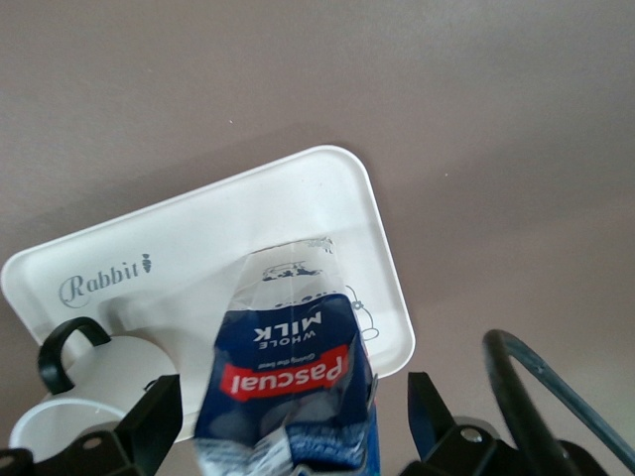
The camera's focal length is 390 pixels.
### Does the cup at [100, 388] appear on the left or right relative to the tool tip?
left

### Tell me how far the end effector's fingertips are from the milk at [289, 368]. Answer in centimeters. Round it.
about 1 centimeter

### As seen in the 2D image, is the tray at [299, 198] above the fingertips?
yes

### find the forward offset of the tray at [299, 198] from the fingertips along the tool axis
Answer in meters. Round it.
about 0.15 meters

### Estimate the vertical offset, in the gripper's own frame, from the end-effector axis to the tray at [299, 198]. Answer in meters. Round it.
up: 0.08 meters

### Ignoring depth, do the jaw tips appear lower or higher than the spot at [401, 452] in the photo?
higher

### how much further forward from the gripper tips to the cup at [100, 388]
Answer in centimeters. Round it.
about 10 centimeters

